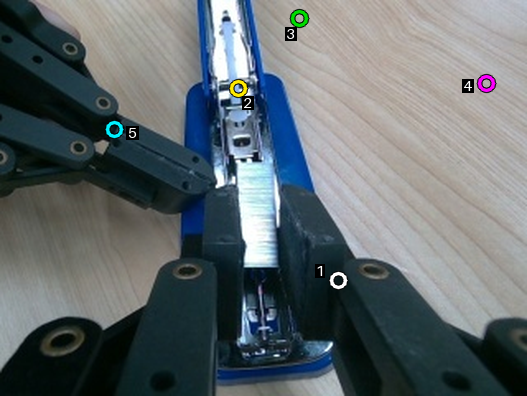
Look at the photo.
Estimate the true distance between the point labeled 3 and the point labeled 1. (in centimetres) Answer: Straight-line distance, the point labeled 3 to the point labeled 1: 18.4 cm.
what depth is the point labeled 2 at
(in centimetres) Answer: From the lens, the point labeled 2 is about 14.6 cm away.
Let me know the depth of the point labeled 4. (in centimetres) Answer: The scene depth at the point labeled 4 is 18.7 cm.
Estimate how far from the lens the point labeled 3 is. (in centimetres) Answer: The point labeled 3 is at a depth of 21.1 cm.
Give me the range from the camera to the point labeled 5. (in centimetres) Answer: In camera coordinates, the point labeled 5 has a depth of 12.0 cm.
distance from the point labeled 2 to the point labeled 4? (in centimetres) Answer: Straight-line distance, the point labeled 2 to the point labeled 4: 12.8 cm.
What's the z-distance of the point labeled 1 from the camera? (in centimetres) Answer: The point labeled 1 lies at roughly 7.3 cm from the camera.
